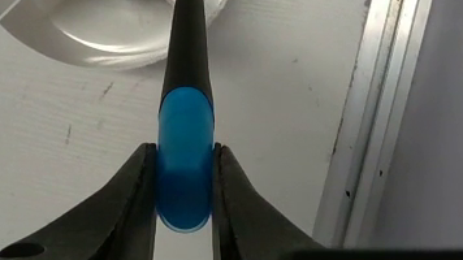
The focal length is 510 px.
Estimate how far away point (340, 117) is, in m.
0.360
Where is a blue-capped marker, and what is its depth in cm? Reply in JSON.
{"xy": [186, 112], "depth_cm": 14.0}
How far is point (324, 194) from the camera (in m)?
0.372
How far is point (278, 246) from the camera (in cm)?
7.9
